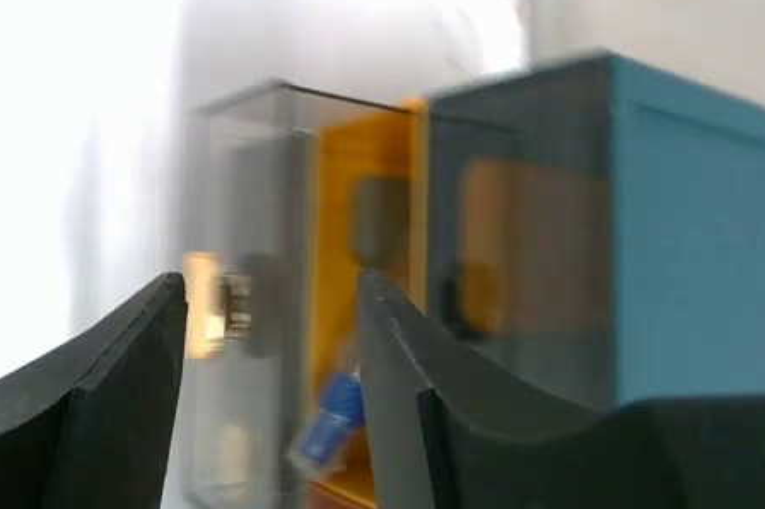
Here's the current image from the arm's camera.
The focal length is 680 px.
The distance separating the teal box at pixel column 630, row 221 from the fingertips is 4.4in.
